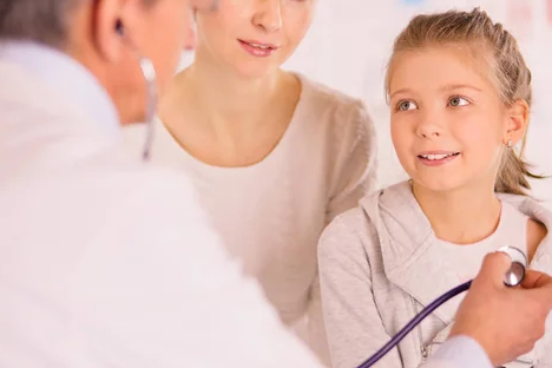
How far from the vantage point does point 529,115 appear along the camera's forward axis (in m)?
1.51

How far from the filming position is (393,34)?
7.47ft

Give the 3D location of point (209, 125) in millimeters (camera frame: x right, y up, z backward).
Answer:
(-111, 97, -1602)

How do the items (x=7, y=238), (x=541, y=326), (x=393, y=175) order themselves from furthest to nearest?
(x=393, y=175), (x=541, y=326), (x=7, y=238)

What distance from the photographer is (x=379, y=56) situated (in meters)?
2.28

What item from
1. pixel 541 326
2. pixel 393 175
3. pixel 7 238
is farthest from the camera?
pixel 393 175

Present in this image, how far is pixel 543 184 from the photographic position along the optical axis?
2.29 m

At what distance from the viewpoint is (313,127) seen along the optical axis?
1.63 m

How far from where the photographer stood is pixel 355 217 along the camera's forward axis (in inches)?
58.8

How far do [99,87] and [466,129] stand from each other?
69cm

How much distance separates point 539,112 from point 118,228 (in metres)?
1.72

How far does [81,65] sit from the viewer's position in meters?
0.89

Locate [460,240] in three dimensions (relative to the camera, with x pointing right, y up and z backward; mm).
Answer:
(285, -87, -1495)

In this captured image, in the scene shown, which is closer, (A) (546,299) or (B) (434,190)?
(A) (546,299)

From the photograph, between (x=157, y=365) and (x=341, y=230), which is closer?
(x=157, y=365)

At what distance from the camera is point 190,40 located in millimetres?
1582

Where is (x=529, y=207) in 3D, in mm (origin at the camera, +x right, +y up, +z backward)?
(406, -37, -1554)

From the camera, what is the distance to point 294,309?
1.67m

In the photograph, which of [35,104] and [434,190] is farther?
[434,190]

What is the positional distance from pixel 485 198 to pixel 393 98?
213 mm

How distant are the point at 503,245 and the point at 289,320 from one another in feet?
1.31

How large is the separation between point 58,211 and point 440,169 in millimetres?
767

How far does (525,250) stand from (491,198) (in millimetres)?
96
